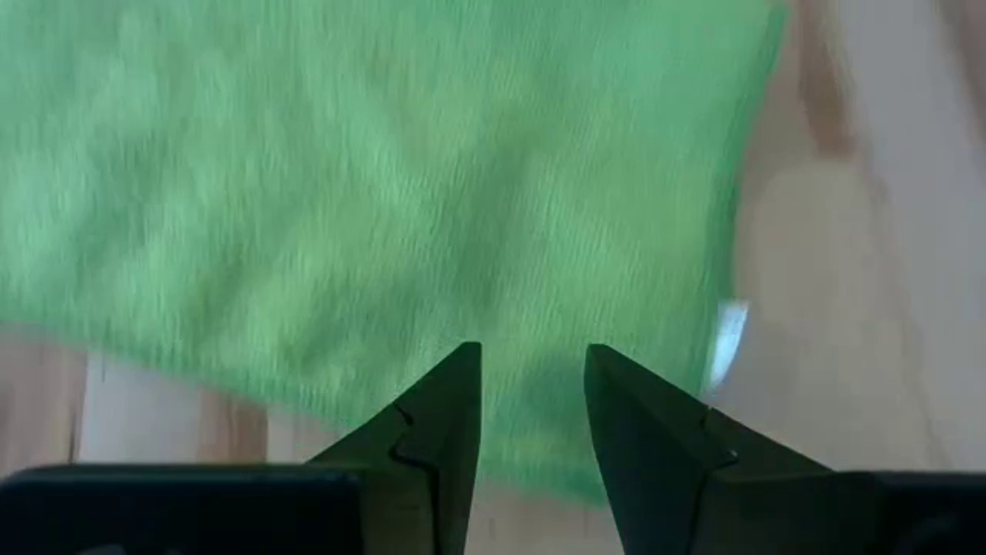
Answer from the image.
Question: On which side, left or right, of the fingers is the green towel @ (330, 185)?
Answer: left

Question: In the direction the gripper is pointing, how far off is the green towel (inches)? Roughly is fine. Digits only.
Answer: 1

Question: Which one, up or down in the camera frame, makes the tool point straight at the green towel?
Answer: up

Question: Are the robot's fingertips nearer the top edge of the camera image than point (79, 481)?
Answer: yes

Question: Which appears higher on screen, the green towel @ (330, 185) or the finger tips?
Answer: the green towel @ (330, 185)

